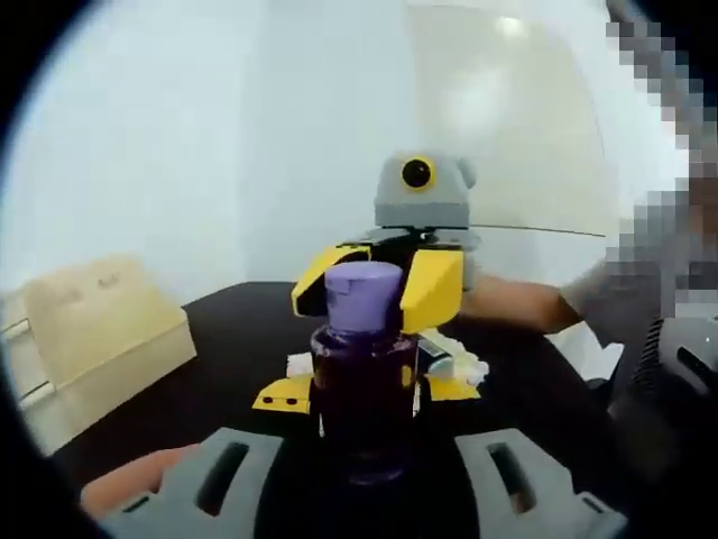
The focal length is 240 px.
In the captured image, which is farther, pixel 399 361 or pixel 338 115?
pixel 338 115

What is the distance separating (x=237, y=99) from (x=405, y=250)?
29.42 inches

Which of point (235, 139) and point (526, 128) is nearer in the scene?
point (526, 128)

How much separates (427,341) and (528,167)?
52.6cm

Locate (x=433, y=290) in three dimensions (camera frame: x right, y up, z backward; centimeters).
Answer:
(2.1, -0.6, -7.0)

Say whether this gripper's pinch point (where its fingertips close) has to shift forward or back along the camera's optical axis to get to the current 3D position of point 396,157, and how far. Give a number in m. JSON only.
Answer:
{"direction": "forward", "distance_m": 0.045}

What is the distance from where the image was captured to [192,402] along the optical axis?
6.26 inches

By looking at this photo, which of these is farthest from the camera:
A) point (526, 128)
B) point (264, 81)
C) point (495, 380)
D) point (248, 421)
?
point (264, 81)

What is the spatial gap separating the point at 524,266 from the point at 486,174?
0.241 meters

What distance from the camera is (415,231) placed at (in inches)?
6.92

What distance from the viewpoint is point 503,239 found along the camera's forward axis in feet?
1.611

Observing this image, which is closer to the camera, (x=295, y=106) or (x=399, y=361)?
(x=399, y=361)

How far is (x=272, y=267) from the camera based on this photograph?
635 millimetres

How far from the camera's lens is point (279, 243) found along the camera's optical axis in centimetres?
61.4

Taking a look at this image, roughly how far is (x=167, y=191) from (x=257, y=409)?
533mm

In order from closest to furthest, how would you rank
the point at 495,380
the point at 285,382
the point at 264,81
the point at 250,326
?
1. the point at 285,382
2. the point at 495,380
3. the point at 250,326
4. the point at 264,81

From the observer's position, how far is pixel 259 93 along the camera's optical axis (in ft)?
1.715

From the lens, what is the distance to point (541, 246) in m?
0.468

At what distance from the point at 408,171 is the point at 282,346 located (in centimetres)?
25.5

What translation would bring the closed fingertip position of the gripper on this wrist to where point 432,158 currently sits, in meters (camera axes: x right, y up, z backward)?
(0.053, 0.134, -0.034)

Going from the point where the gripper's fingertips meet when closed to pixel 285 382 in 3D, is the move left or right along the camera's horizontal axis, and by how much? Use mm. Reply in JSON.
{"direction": "left", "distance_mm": 33}

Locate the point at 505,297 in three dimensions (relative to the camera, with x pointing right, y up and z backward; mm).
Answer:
(190, -36, -280)

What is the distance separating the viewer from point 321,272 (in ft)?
0.286

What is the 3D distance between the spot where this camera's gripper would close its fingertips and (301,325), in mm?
252

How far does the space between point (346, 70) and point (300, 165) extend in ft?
1.001

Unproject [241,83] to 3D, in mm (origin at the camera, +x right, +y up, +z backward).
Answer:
(-387, 587, -497)

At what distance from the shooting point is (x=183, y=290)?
0.432 m
